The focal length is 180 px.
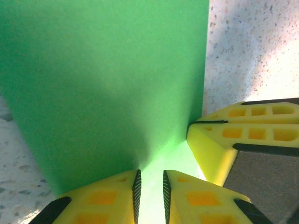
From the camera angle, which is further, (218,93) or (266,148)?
(218,93)

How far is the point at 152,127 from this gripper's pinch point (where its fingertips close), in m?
0.026

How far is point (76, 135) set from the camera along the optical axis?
0.070m

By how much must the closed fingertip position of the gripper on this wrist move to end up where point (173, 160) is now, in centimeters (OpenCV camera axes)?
(1.4, -0.2, 2.7)

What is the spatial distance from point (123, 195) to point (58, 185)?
0.029 meters

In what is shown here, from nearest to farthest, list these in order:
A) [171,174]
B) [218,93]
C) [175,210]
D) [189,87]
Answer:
[175,210] → [171,174] → [189,87] → [218,93]

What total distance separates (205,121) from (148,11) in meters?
0.073

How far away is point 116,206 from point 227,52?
111 millimetres

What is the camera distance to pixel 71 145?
70 mm

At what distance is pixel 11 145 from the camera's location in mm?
59

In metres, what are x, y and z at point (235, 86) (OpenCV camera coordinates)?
(0.068, -0.019, 0.142)

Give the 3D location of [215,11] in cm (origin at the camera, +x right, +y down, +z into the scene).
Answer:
(3.5, -5.4, 9.7)

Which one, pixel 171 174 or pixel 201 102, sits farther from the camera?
pixel 201 102

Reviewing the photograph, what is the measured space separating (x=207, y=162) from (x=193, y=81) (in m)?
0.047

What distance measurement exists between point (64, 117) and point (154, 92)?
0.042 m

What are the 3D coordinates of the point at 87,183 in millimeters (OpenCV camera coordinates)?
(-28, 32, 81)

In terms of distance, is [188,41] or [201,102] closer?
[188,41]

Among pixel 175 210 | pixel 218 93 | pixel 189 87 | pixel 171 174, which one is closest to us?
pixel 175 210

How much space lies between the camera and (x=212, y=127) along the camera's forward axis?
108mm

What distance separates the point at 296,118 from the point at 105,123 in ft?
0.315

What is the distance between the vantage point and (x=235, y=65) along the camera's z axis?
131mm

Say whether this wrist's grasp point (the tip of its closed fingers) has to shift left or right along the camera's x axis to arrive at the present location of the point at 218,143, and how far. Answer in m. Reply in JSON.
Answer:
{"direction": "right", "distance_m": 0.034}

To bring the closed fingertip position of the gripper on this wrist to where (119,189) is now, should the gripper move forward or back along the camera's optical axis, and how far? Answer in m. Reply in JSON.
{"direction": "back", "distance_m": 0.024}

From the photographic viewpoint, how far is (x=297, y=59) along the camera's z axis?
0.218m

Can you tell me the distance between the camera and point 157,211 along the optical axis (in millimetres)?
130

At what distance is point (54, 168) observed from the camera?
69 millimetres

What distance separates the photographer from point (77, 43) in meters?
0.060
